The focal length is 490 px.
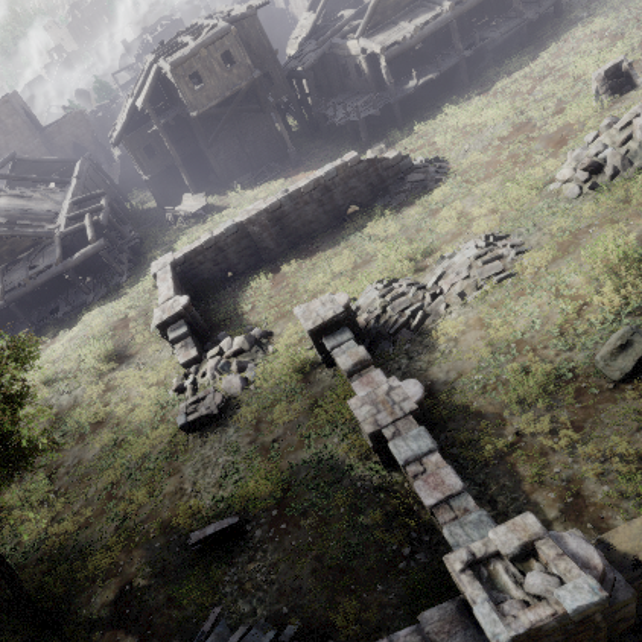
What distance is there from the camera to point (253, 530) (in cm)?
1136

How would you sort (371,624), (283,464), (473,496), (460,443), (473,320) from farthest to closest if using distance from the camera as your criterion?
(473,320) → (283,464) → (460,443) → (473,496) → (371,624)

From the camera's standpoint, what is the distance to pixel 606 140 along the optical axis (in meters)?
17.3

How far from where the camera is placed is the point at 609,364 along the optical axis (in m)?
10.7

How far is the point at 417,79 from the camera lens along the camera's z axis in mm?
31638

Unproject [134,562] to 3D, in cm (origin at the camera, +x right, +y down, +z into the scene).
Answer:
(-484, 626, 1151)

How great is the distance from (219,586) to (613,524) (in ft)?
26.0

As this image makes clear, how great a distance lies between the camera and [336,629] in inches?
348

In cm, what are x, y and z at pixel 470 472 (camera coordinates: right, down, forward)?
(320, 335, 1067)

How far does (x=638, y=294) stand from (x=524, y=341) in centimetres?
251

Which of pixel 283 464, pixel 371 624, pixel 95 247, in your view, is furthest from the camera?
pixel 95 247

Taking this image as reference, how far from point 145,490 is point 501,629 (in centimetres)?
1101

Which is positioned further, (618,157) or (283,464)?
(618,157)

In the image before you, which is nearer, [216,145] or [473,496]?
[473,496]

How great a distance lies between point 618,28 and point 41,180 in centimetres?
3558

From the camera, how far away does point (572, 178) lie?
57.1 ft

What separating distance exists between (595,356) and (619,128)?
957 cm

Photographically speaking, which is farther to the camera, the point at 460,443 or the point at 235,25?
the point at 235,25

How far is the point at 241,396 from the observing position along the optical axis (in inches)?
623

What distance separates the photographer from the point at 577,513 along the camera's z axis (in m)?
8.93

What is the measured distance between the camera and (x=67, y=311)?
2838 centimetres

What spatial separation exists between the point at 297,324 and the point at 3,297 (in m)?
19.8

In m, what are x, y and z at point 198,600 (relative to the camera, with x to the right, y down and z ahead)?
(-2.72, 6.19, 9.88)
